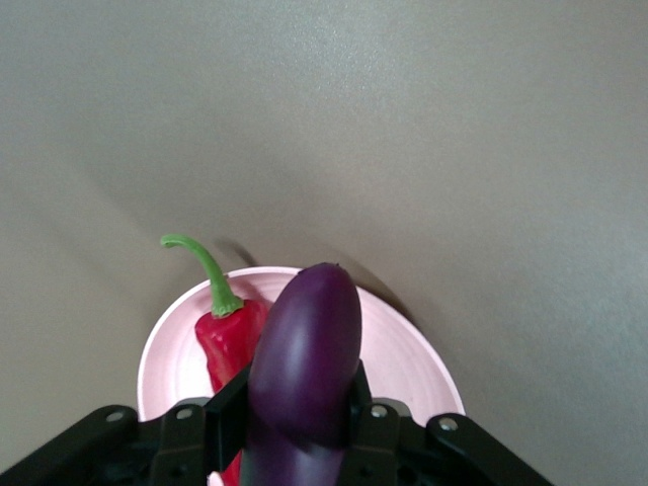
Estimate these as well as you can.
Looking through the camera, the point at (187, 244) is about 22.3 centimetres away.
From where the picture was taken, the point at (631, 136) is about 18.0 centimetres away.
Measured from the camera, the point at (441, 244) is 21.1 centimetres away.
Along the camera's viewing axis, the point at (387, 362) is 22.7 centimetres out.
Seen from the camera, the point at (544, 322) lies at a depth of 20.8 centimetres.
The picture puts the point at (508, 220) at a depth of 20.1 centimetres.
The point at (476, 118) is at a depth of 19.4 centimetres.
